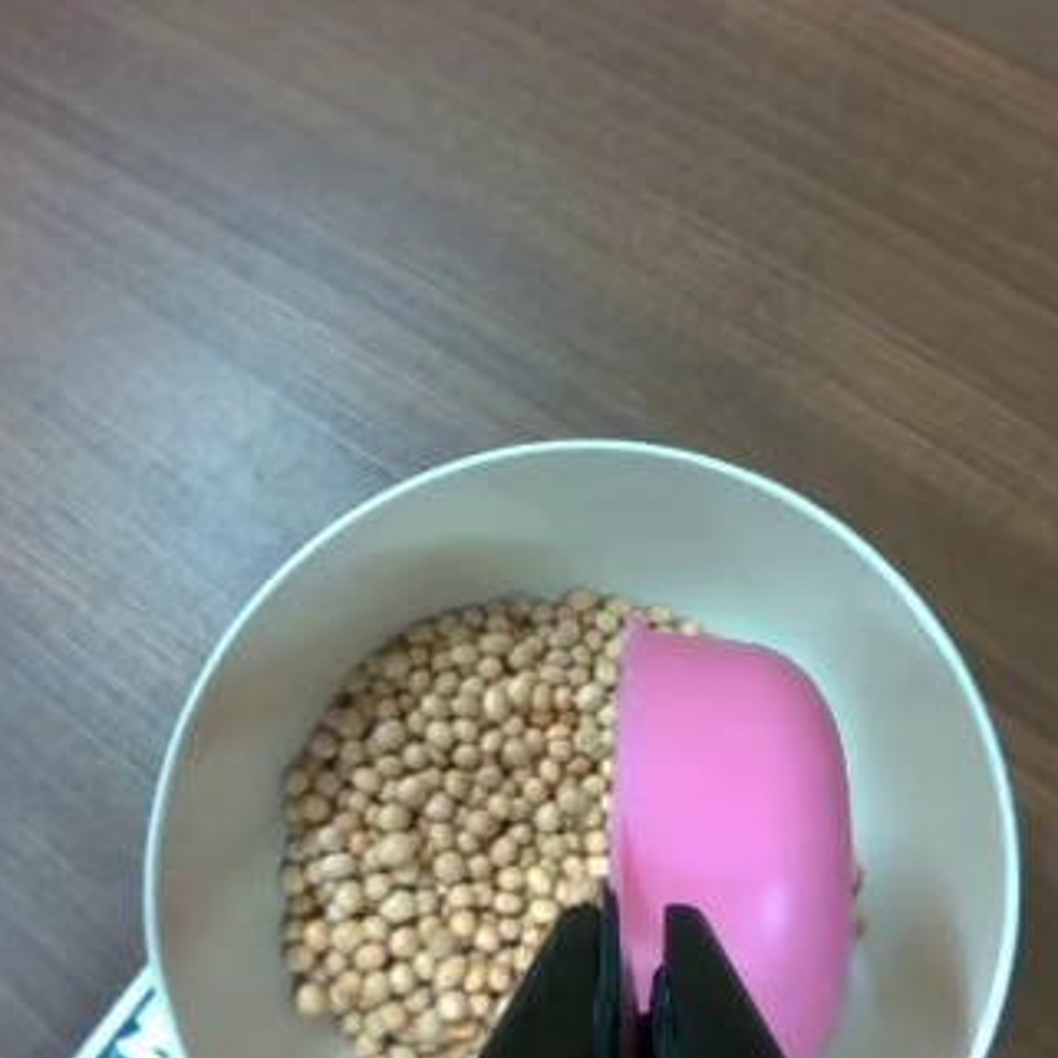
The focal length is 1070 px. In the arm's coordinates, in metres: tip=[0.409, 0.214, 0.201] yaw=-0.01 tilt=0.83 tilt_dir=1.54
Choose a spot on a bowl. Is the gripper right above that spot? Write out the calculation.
Bowl: pixel (950, 749)
Spot straight below the gripper: (619, 995)
Error right in the picture ≈ 0.067 m
Error up in the picture ≈ 0.047 m
Picture right, in the arm's axes = (cos(yaw), sin(yaw)) = (cos(-0.01), sin(-0.01)) = (1.000, -0.010)
Picture up, in the arm's axes = (-sin(yaw), cos(yaw)) = (0.010, 1.000)
Move = error right × picture right + error up × picture up = 0.067 × (1.000, -0.010) + 0.047 × (0.010, 1.000) = (0.067, 0.046) m
Target = tip + move = (0.409, 0.214) + (0.067, 0.046) = (0.476, 0.260) m
Distance to move = √(0.067² + 0.046²) = 0.081 m
Lined up (within 0.02 m)? 0.081 ≥ 0.02, so no
